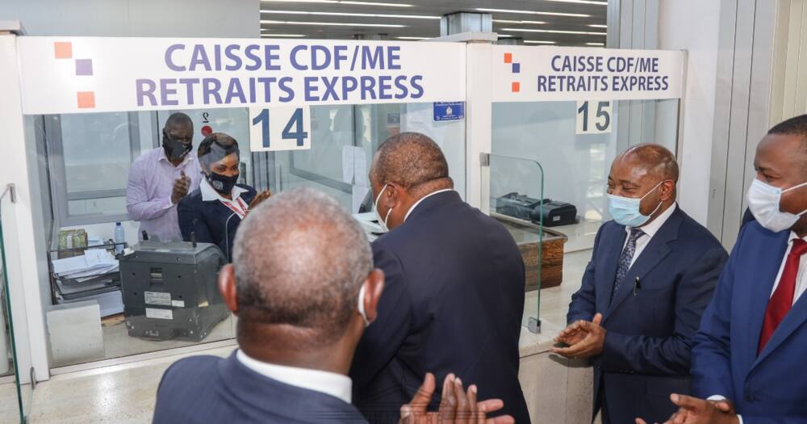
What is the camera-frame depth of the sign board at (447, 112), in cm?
260.5
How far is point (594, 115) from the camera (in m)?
3.15
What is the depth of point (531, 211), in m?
2.70
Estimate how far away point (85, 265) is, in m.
2.38
